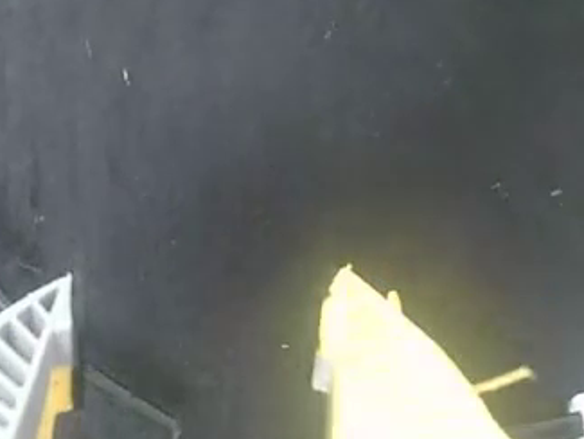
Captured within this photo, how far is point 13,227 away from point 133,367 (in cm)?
3.8

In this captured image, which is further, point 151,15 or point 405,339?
point 151,15

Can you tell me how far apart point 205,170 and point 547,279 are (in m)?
0.08

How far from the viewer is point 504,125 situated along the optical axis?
0.19 m

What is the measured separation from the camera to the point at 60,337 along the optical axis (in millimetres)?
103

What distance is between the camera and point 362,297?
11.2 centimetres

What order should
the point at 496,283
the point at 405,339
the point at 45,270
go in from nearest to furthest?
1. the point at 405,339
2. the point at 45,270
3. the point at 496,283

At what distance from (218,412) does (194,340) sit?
1.6cm

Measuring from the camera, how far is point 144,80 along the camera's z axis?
16.9cm

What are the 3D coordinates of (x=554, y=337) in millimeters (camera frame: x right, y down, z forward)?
(56, 25, 188)

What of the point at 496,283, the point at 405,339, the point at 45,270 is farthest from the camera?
the point at 496,283

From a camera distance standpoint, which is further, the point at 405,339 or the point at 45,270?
the point at 45,270

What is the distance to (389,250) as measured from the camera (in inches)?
7.12

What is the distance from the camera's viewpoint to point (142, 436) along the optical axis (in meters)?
0.17

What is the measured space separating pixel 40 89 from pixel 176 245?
0.04 m

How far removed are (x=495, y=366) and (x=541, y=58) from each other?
0.07 m

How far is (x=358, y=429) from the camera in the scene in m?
0.10

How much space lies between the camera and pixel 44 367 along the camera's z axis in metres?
0.10

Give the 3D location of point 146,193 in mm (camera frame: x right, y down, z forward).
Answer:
(-30, -5, 169)

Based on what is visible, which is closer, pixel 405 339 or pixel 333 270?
pixel 405 339

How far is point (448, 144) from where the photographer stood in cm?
18.4

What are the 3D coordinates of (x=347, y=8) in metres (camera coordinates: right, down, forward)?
(0.012, -0.046, 0.179)

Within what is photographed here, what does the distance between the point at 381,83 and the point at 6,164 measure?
0.08 metres
